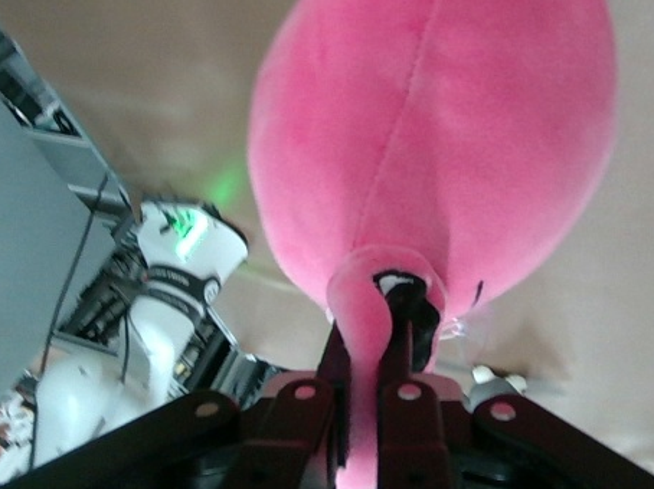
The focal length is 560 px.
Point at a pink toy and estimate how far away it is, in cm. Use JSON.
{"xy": [432, 137], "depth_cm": 15.9}
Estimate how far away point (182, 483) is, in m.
0.112
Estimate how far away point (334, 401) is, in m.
0.119
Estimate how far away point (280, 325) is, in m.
1.384
